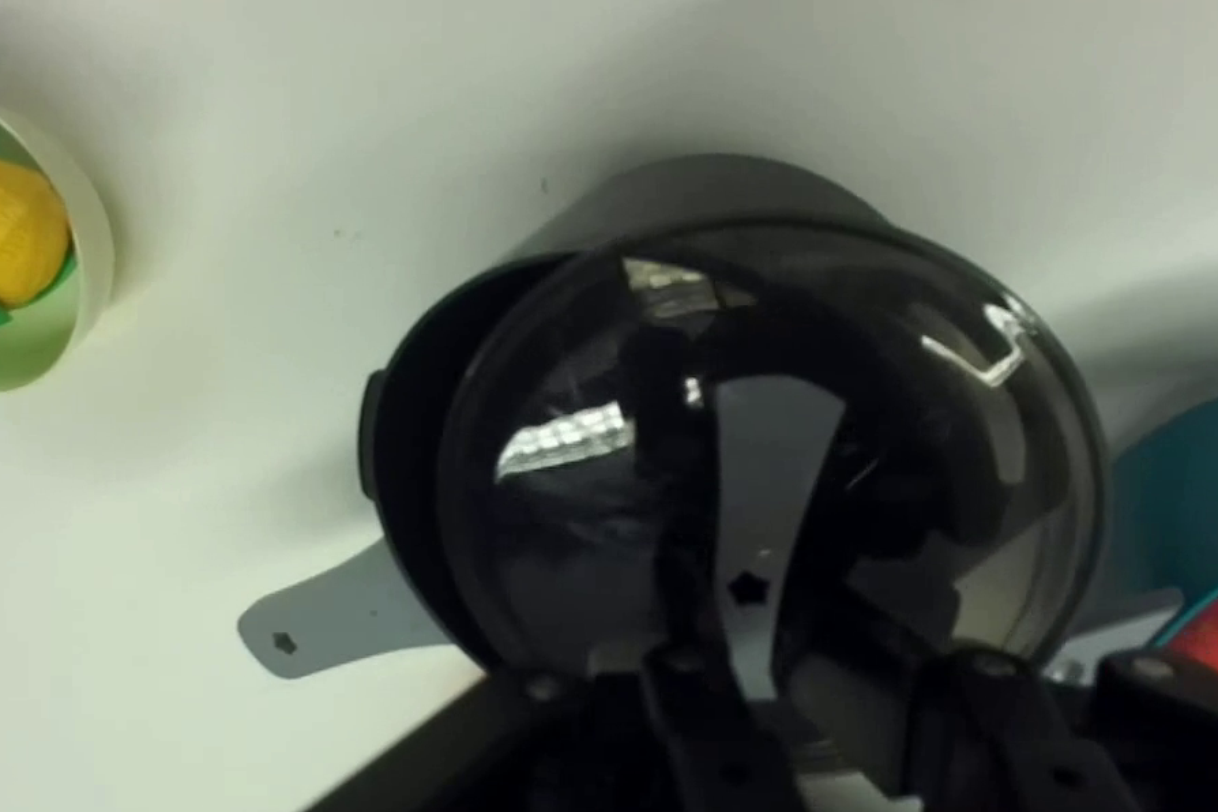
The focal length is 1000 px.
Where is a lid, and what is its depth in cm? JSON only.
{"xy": [754, 481], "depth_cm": 15.9}
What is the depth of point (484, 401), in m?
0.17
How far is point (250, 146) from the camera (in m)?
0.27
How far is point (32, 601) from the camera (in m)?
0.36
